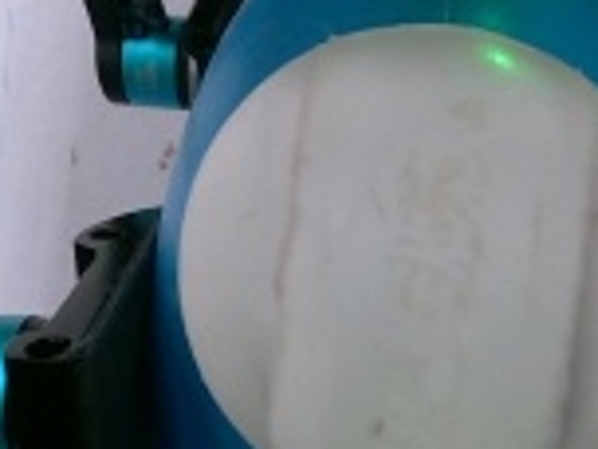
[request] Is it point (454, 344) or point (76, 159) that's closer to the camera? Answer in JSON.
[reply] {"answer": "point (454, 344)"}
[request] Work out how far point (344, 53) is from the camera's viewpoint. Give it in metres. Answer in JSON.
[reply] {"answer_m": 0.074}
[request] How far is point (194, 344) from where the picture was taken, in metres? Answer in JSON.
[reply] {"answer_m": 0.078}
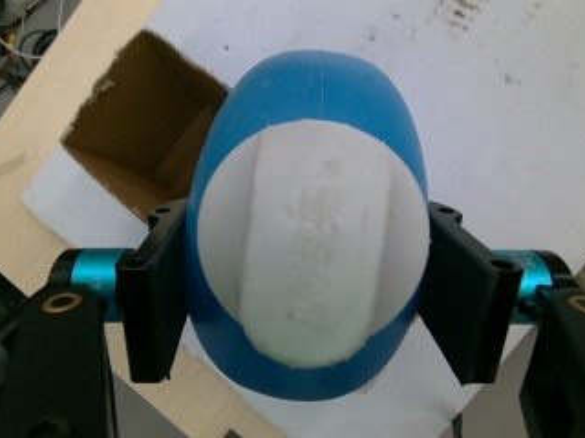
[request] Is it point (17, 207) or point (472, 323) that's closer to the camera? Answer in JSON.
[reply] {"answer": "point (472, 323)"}
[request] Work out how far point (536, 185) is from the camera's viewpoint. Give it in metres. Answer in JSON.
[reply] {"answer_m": 0.399}
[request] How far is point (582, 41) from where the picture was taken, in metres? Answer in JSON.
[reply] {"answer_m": 0.400}
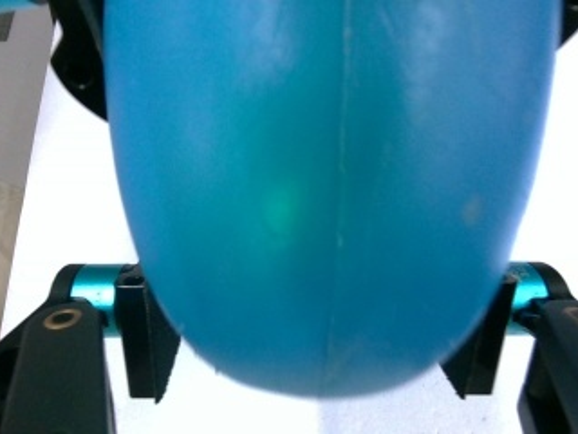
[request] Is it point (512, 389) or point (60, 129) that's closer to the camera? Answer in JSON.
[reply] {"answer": "point (512, 389)"}
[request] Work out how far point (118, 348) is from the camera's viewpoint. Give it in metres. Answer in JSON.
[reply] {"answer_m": 0.210}
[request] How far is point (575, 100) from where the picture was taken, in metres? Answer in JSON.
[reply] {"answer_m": 0.261}
